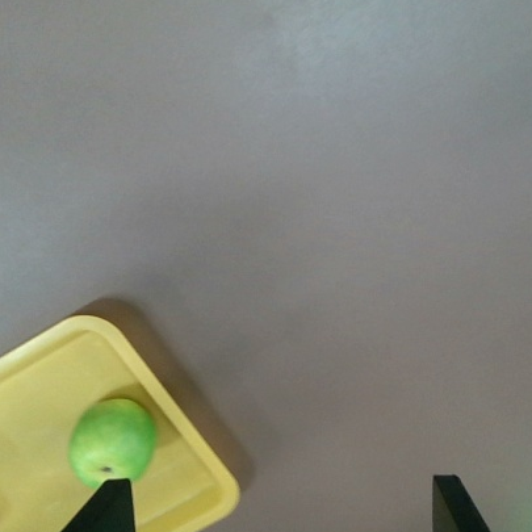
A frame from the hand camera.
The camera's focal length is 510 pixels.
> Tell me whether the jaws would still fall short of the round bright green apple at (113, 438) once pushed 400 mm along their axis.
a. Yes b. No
b
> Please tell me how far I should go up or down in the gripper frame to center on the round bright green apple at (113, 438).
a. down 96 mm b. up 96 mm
a
